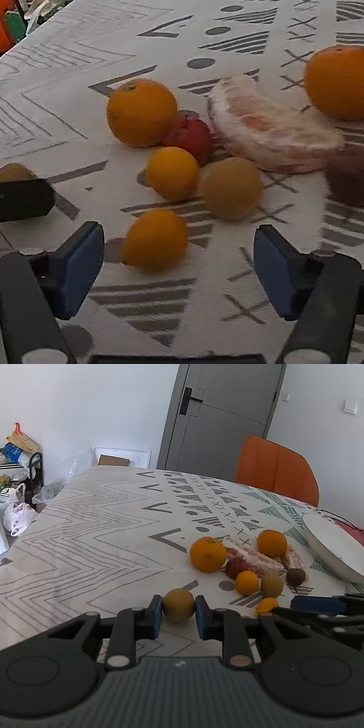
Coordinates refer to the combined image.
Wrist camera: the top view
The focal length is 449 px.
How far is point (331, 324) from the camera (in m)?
0.065
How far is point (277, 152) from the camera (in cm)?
19.5
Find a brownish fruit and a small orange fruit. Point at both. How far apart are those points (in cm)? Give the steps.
Brownish fruit: at (232, 188), depth ~ 18.1 cm
Small orange fruit: at (156, 239), depth ~ 17.0 cm
Gap in the image plane ~ 3.6 cm
Depth gap = 18.1 - 17.0 = 1.1 cm
Distance = sqrt(gap in the image plane**2 + depth gap**2) = sqrt(3.6**2 + 1.1**2) = 3.8 cm
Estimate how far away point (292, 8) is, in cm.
32.4
